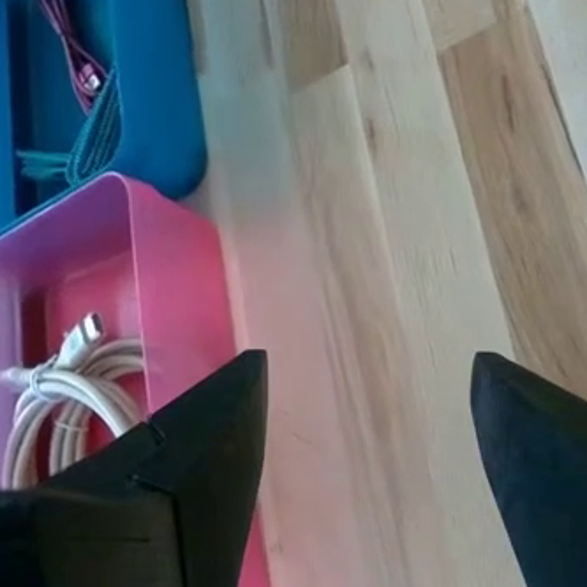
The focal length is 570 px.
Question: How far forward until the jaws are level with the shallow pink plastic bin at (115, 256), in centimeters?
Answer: 26.1 cm

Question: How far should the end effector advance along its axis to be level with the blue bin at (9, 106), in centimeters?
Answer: 35.7 cm

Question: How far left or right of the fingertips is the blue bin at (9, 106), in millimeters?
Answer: left by 252 mm

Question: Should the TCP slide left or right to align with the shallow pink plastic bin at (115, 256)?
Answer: left

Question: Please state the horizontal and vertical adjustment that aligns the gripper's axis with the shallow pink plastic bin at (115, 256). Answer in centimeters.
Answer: left by 14.8 cm and down by 5.2 cm

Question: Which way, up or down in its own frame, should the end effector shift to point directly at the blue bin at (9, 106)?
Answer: up

